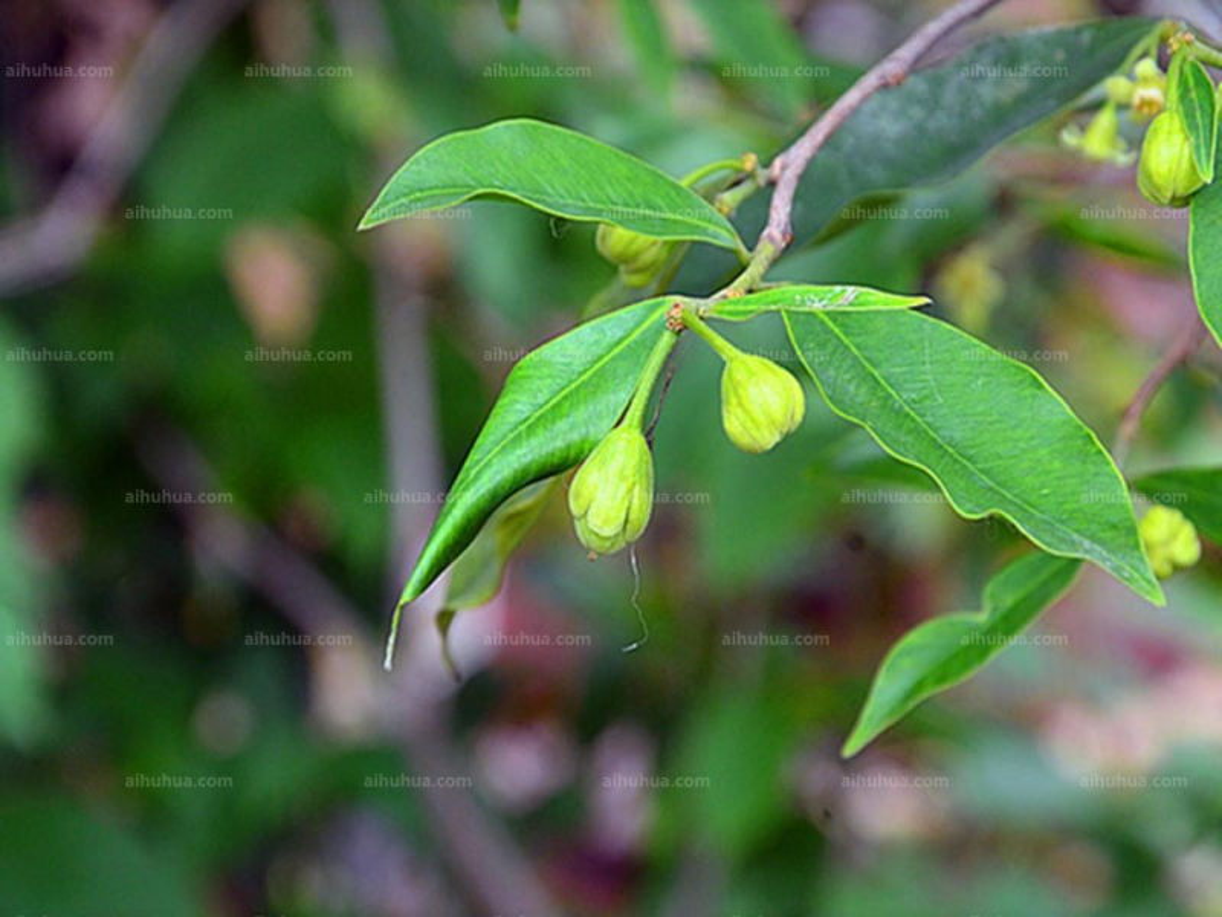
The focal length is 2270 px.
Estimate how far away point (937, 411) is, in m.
0.331
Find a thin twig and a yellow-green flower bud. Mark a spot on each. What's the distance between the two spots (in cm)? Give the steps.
Thin twig: pixel (1157, 382), depth ~ 37.7 cm
Yellow-green flower bud: pixel (613, 491), depth ~ 32.6 cm
Gap in the image plane ~ 9.2 cm
Depth gap = 37.7 - 32.6 = 5.1 cm
Straight-line distance = sqrt(gap in the image plane**2 + depth gap**2) = sqrt(9.2**2 + 5.1**2) = 10.5 cm
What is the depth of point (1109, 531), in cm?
32.1
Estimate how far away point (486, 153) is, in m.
0.331
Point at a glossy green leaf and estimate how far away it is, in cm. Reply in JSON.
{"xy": [958, 113], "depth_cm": 39.7}
